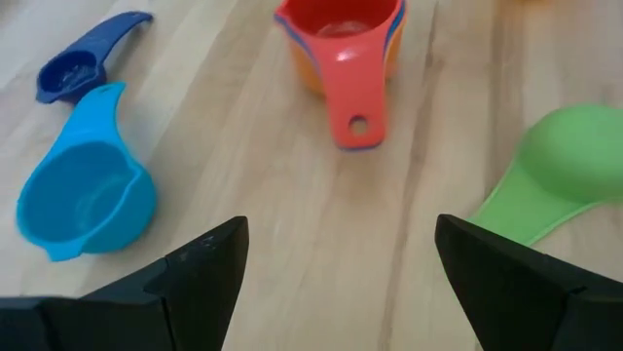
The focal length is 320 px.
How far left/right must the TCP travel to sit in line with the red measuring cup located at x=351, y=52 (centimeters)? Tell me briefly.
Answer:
1.2 cm to the right, more or less.
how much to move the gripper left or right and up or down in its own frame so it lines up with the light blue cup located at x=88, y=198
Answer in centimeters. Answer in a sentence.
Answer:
The sideways and vertical offset from the gripper's axis to the light blue cup located at x=88, y=198 is 16.8 cm to the left and 3.2 cm down.
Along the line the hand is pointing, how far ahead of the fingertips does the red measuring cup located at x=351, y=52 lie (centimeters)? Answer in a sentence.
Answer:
I'd say 10.7 cm.
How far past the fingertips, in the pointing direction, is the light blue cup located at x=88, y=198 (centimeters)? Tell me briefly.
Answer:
Around 10.3 cm to go.
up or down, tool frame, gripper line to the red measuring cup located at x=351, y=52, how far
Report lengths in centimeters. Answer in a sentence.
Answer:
The red measuring cup located at x=351, y=52 is 6.2 cm up.
